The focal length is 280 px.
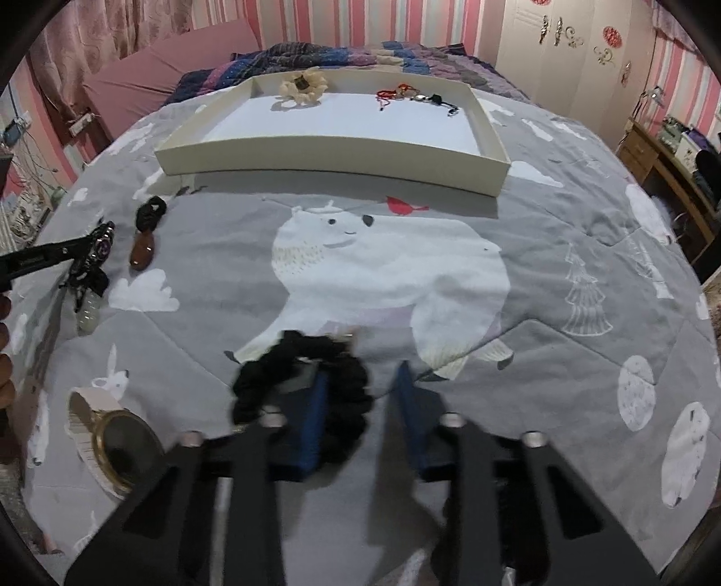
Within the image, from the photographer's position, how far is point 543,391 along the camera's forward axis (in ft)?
0.39

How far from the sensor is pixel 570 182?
22.1 centimetres

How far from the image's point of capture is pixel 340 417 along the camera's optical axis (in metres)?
0.10

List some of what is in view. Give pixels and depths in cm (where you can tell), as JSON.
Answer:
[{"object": "cream scrunchie", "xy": [301, 86], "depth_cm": 30.0}, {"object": "black scrunchie", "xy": [302, 379]}, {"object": "white box lid", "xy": [334, 156], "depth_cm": 19.3}, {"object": "patchwork quilt", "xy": [343, 54]}, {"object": "pale strap", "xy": [81, 432]}, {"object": "small dark charm", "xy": [433, 99], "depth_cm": 29.8}]

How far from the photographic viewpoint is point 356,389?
111mm

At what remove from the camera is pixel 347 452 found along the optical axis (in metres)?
0.11

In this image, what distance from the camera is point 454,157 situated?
0.572 feet

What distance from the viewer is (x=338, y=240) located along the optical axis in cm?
16.9

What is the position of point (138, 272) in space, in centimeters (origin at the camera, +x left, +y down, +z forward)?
(16.9, -1.9, 16.0)

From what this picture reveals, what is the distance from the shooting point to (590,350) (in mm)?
130

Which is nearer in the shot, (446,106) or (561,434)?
(561,434)

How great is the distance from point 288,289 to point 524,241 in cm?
16.4

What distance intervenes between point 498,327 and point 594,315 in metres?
0.09

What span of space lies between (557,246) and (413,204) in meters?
0.12

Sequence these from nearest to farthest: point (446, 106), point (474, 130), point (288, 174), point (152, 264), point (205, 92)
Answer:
point (152, 264) → point (288, 174) → point (474, 130) → point (446, 106) → point (205, 92)

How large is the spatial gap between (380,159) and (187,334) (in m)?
0.18

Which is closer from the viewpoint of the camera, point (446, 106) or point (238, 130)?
point (238, 130)

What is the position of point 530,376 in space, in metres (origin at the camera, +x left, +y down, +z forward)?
(-0.091, 0.043, 0.125)
